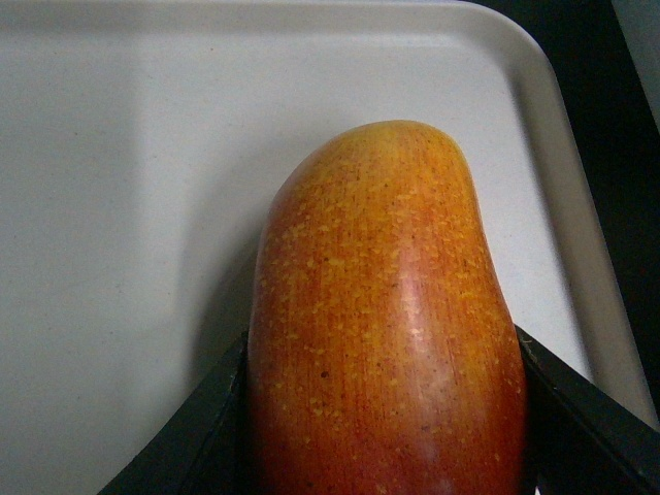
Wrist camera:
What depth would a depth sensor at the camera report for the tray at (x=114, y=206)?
I'd say 12 cm.

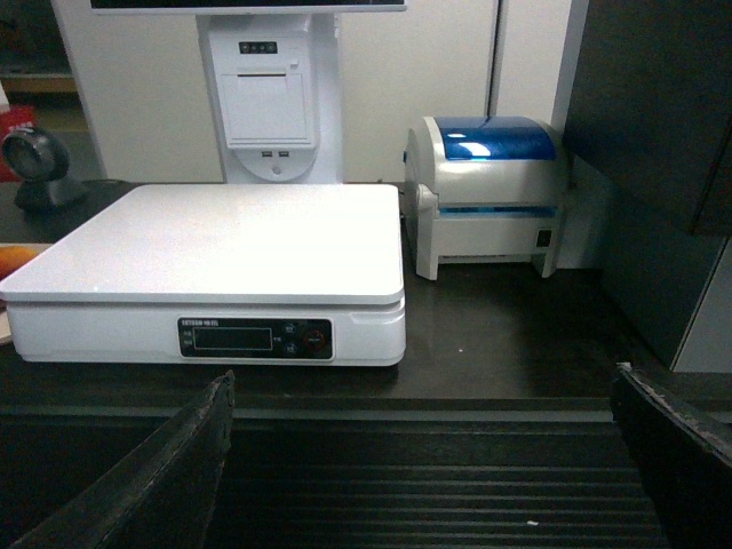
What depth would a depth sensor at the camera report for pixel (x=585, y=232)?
I'd say 56 cm.

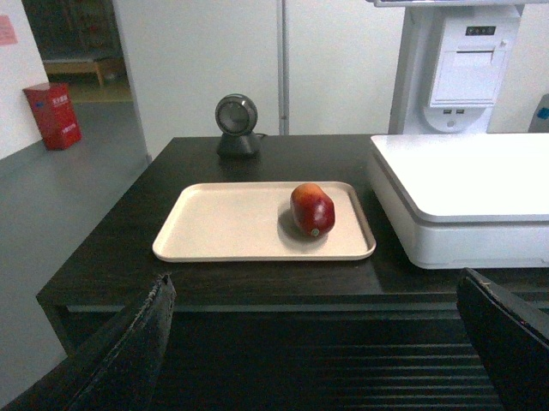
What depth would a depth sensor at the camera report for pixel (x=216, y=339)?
I'd say 42 cm.

